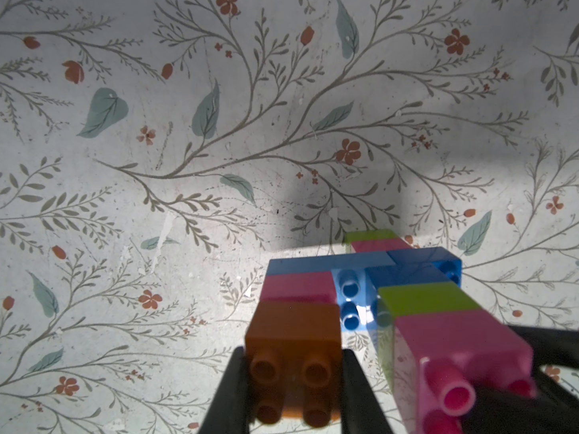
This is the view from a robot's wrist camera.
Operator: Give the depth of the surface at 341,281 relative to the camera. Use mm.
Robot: 126mm
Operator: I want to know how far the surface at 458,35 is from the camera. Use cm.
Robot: 15.6cm
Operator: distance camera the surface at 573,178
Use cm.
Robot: 17.3cm
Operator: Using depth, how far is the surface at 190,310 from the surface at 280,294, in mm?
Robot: 109mm
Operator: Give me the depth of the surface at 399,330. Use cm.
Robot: 8.2cm
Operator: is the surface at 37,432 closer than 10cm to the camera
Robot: no
